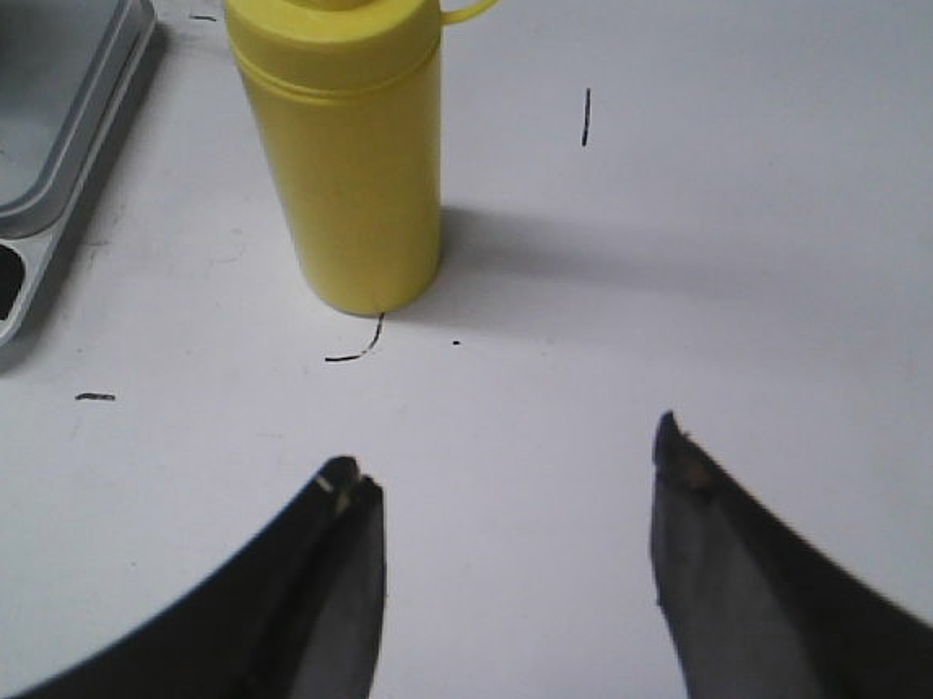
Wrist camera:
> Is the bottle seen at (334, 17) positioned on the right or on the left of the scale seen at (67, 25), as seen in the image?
right
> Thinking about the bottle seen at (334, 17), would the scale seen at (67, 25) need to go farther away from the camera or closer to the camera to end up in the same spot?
closer
